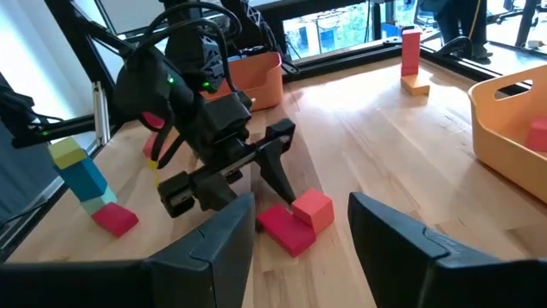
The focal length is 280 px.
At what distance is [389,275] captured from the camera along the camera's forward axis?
7.5cm

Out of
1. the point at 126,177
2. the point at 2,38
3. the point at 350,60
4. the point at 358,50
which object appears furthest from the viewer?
the point at 2,38

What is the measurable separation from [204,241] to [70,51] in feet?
12.825

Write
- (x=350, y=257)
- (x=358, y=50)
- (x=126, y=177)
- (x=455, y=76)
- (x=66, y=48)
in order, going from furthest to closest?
(x=66, y=48) → (x=358, y=50) → (x=455, y=76) → (x=126, y=177) → (x=350, y=257)

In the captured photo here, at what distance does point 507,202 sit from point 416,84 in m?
0.285

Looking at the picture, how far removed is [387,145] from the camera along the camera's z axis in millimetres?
382

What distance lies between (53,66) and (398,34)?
140.48 inches

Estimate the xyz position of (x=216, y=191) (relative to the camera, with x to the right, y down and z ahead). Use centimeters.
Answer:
(-6.1, 4.0, 30.1)

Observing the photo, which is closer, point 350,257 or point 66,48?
point 350,257

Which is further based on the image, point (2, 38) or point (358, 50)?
point (2, 38)

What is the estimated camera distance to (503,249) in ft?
0.744

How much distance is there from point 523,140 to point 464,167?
8.1 centimetres

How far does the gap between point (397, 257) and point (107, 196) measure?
1.346 feet

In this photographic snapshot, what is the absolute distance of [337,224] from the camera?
289mm

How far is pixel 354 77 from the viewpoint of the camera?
62.4 centimetres

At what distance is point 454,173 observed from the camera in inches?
12.26

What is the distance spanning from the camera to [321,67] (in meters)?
0.679

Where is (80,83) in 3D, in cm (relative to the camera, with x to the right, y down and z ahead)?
(-222.1, -81.1, 326.8)

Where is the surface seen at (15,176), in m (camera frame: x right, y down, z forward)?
(-1.878, 0.161, 2.075)

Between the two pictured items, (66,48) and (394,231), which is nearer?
(394,231)

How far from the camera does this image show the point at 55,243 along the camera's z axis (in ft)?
1.188

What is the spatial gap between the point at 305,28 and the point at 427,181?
3457 millimetres

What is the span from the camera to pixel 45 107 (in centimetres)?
290.2
